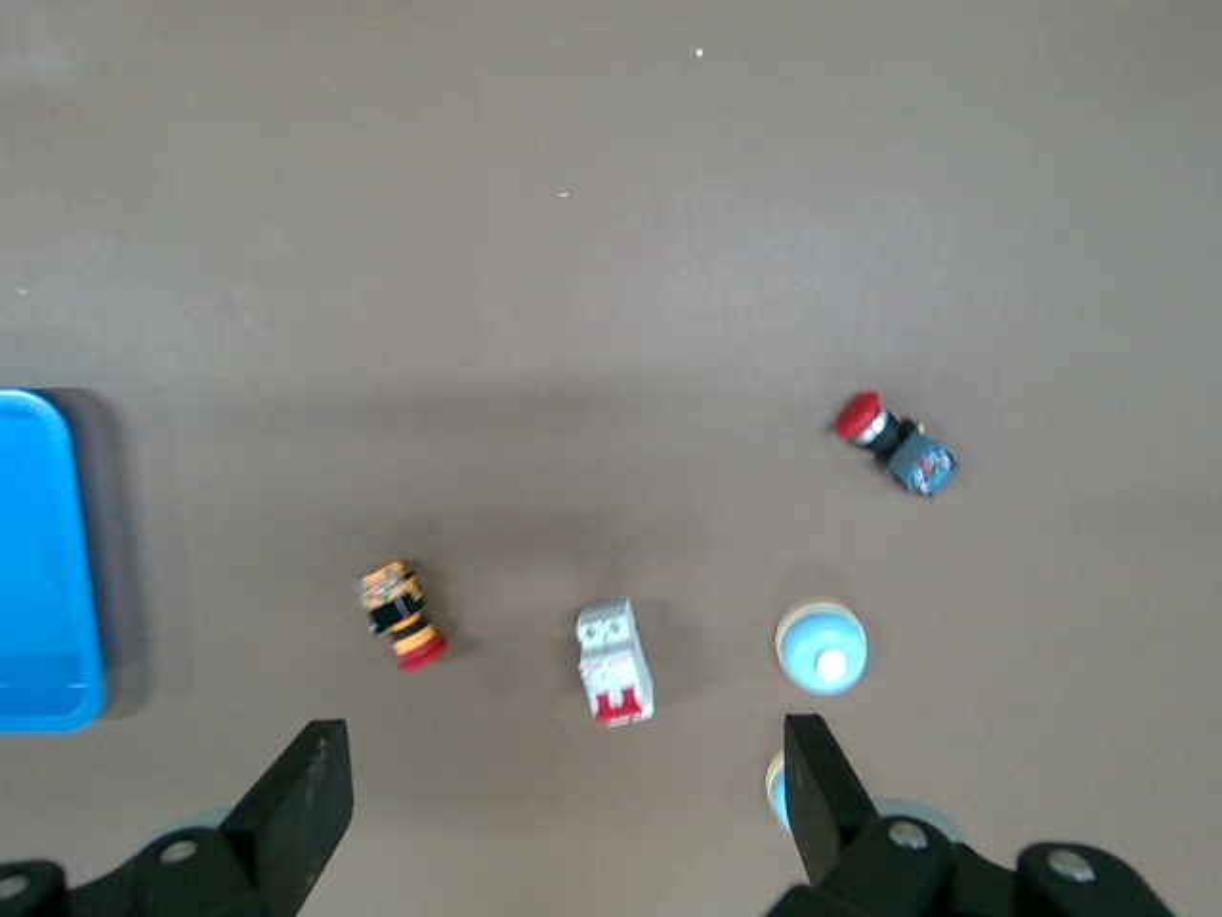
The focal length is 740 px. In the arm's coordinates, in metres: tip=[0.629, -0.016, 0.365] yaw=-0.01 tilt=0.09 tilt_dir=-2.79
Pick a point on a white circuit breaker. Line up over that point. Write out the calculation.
White circuit breaker: at (617, 679)
Going straight down, the gripper lands at: (638, 468)
Gap right in the picture ~ -0.012 m
Gap up in the picture ~ -0.131 m
Picture right, in the arm's axes = (cos(yaw), sin(yaw)) = (cos(-0.01), sin(-0.01)) = (1.000, -0.010)
Picture up, in the arm's axes = (-sin(yaw), cos(yaw)) = (0.010, 1.000)
Move = gap right * picture right + gap up * picture up = -0.012 * (1.000, -0.010) + (-0.131) * (0.010, 1.000) = (-0.013, -0.131) m
Target = tip + move = (0.629, -0.016) + (-0.013, -0.131) = (0.616, -0.147) m
Length of the move = sqrt((-0.013)**2 + (-0.131)**2) = 0.132 m
Lined up to begin with (within 0.02 m)? 0.132 >= 0.02, so no
